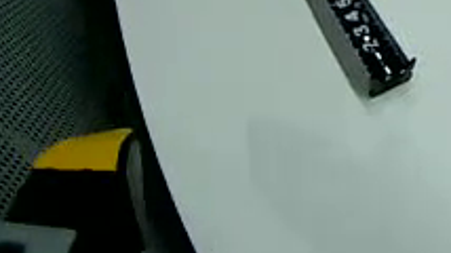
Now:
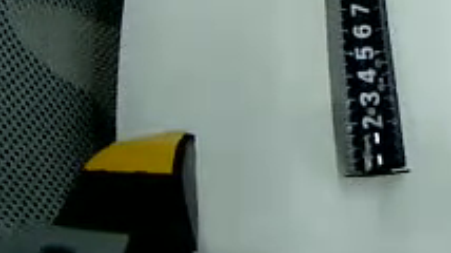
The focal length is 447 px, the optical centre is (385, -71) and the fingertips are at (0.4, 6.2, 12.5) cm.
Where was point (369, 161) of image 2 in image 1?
[381, 72]
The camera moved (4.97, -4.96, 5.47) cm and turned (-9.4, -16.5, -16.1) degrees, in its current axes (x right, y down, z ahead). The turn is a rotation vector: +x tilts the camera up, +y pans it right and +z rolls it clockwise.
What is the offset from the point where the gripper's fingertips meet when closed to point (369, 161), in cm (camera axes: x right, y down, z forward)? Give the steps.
Same point in image 1: (381, 72)
Lens distortion: too large to triangulate
Estimated depth ≈ 15.8 cm
Right of the camera ≈ -0.6 cm
Down from the camera ≈ 9.1 cm
Offset = (right, down, depth) - fingertips = (-0.6, 9.1, 15.8) - (0.4, 6.2, 12.5) = (-1.0, 2.9, 3.3) cm
Between the fingers? no
